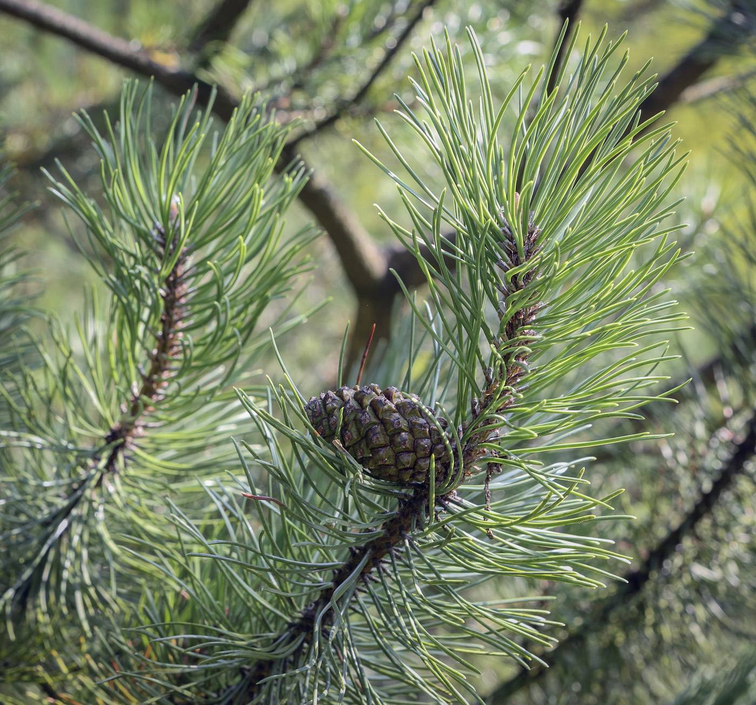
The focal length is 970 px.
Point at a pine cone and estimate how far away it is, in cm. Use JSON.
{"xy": [383, 431], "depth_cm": 27.1}
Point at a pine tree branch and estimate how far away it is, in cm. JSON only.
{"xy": [445, 467], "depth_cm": 28.3}
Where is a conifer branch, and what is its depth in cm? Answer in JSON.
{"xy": [160, 351], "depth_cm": 35.7}
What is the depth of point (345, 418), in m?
0.272
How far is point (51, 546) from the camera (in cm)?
36.6
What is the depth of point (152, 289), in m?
0.337
